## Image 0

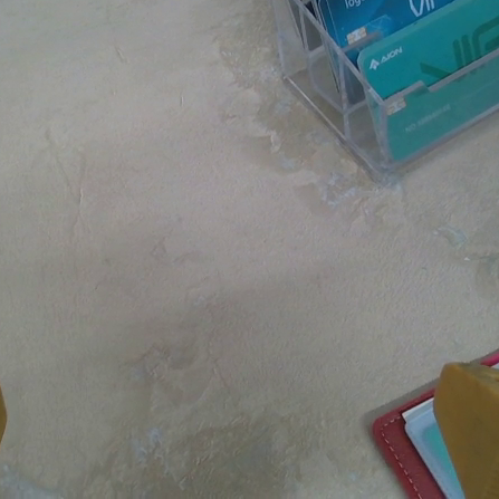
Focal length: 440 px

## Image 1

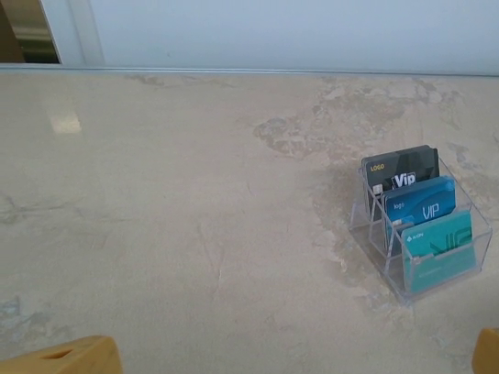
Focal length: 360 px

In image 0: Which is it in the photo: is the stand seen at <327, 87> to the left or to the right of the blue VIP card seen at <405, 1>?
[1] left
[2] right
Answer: 1
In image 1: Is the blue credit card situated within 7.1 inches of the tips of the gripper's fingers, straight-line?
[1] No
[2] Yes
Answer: 1
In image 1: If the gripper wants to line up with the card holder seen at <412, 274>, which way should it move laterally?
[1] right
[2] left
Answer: 1
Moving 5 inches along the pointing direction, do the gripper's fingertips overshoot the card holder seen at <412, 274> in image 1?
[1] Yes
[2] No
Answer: 2
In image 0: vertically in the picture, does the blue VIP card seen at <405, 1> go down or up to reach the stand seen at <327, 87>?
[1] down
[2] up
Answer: 1
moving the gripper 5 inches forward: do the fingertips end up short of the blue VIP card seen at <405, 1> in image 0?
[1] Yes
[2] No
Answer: 1
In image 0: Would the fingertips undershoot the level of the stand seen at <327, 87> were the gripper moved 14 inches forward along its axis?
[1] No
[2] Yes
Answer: 1
